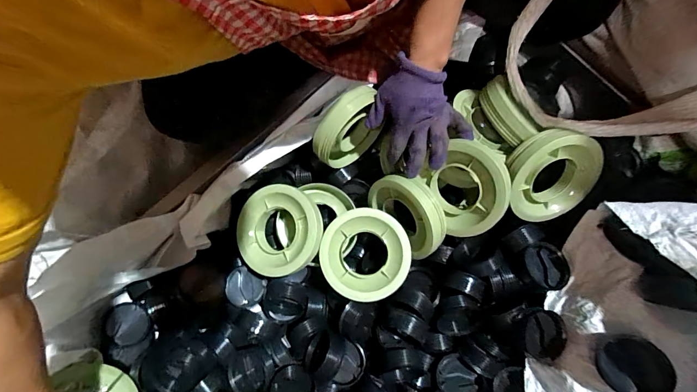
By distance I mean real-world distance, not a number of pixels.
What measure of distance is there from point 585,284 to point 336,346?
0.37 metres

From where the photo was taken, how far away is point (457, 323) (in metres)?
0.51

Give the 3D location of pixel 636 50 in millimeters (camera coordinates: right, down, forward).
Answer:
(406, -206, 454)

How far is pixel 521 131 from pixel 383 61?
0.23 metres

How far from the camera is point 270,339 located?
1.689 ft

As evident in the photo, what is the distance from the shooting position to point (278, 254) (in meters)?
0.48

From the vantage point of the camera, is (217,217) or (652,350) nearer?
(652,350)

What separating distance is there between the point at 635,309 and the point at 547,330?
10.6 cm

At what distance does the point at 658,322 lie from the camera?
0.39 m

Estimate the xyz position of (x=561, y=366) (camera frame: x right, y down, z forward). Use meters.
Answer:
(0.285, 0.228, 0.432)

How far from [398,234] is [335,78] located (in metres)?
0.25

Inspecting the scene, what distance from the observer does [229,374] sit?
1.609ft

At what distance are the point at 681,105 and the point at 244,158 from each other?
1.948 feet

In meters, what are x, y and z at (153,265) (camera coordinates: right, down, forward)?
(-0.294, 0.104, 0.479)

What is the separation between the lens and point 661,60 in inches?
16.78

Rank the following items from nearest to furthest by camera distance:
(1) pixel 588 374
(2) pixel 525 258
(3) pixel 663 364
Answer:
(3) pixel 663 364 < (1) pixel 588 374 < (2) pixel 525 258

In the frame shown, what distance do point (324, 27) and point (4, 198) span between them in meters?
0.26

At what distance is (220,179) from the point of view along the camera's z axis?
0.46 meters

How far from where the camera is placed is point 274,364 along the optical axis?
49.8cm

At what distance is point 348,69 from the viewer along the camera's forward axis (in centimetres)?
49.0

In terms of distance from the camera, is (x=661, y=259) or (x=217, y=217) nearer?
(x=661, y=259)

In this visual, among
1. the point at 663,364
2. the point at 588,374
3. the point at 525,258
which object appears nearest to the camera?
the point at 663,364
